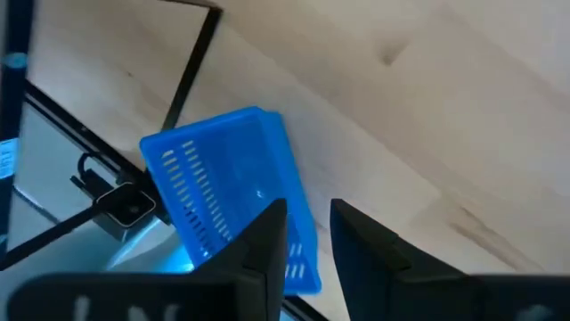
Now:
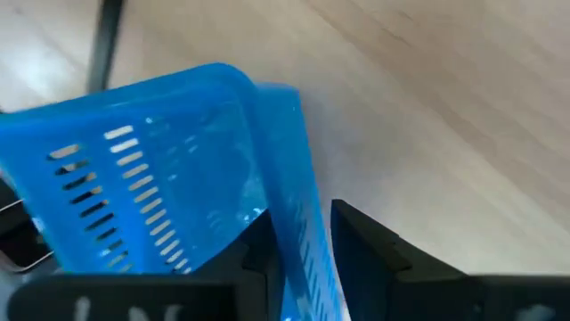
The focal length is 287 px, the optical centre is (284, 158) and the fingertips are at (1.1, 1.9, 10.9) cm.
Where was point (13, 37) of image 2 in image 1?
[122, 90]
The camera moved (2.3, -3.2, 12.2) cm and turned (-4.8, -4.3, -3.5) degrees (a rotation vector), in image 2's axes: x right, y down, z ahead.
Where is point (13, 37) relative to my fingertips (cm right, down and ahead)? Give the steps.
In image 1: (122, 90)
Lens distortion: small
Corrected for the turn = (122, 90) rotated by (4.8, 4.3, 3.5) degrees = (151, 58)
Parallax in x = 151 − 13 = 138 px
Pixels from centre = 151 − 284 = -133 px
Depth = (focal length × move right − pixels from centre × move ahead) ÷ parallax = (287 × 2.3 − (-133) × 12.2) ÷ 138 = (660.1 − (-1622.6)) ÷ 138 = 2282.7 ÷ 138 = 16.5 cm
Right of the camera ≈ -15.8 cm
Down from the camera ≈ -7.0 cm
Offset = (right, down, depth) − fingertips = (-15.8, -7.0, 16.5) − (1.1, 1.9, 10.9) = (-16.9, -8.9, 5.6) cm
Is that point where the fingertips would close? no
